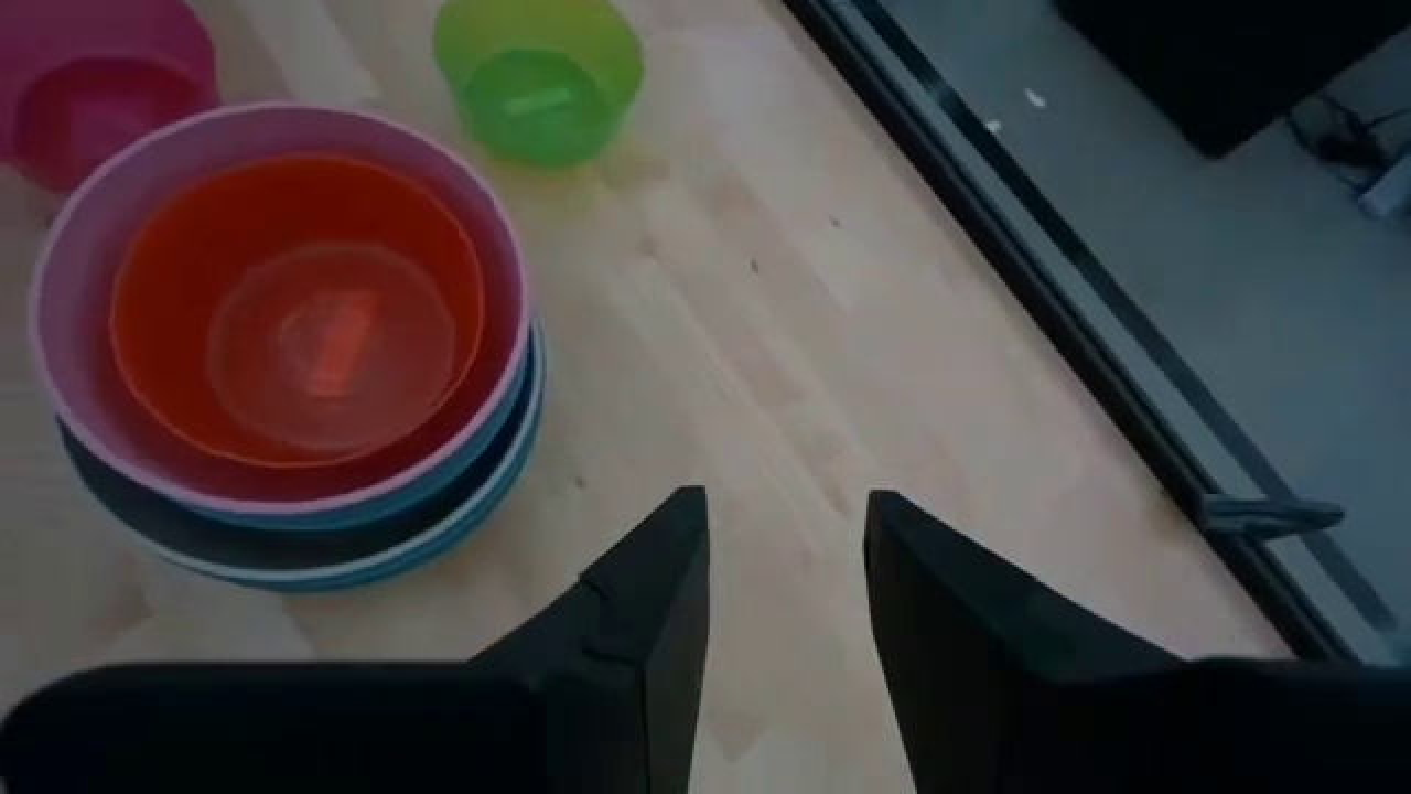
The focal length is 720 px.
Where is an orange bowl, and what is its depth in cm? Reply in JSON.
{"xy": [300, 290], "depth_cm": 29.5}
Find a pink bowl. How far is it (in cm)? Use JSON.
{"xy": [228, 135], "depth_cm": 25.9}
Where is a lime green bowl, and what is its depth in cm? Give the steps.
Position in the image: (536, 56)
Opposite edges: (450, 83), (640, 83)
Span in the image = 640 - 450 = 190 px
Actual span ~ 11.5 cm
Distance from the camera = focal length * actual span / span in the image = 720 * 11.5 / 190 = 43.6 cm
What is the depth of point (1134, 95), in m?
1.795
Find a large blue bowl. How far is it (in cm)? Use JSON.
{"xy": [272, 561], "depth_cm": 24.8}
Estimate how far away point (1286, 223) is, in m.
1.782
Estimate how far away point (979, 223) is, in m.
0.507
